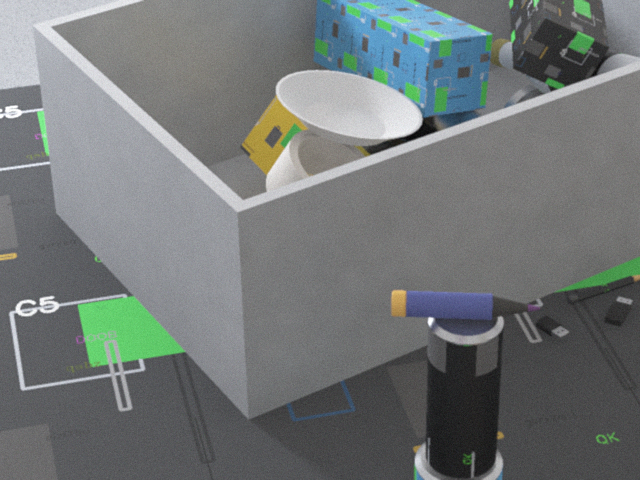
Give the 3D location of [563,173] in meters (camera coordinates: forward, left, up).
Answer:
(1.580, -0.226, 0.062)

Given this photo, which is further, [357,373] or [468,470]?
[357,373]

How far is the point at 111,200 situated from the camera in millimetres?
1630

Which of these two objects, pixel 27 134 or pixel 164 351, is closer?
pixel 164 351

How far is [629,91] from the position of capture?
157.5 centimetres

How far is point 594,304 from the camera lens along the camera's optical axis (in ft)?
5.375

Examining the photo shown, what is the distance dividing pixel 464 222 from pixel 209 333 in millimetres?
251

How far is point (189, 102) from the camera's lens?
5.898 feet

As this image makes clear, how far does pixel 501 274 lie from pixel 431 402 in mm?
390

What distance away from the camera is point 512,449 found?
1.468 m

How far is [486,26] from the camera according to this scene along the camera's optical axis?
1981mm

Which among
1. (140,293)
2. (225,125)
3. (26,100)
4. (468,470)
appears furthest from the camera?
(26,100)

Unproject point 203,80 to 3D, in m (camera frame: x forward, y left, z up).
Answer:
(1.794, 0.123, 0.168)

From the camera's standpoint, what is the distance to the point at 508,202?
1.557 meters

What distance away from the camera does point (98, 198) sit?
1660 mm

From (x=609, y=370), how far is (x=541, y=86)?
1.189 feet

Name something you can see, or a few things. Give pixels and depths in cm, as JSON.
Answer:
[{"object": "box", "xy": [558, 39], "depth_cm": 164.6}]

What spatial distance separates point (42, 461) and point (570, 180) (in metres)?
0.548
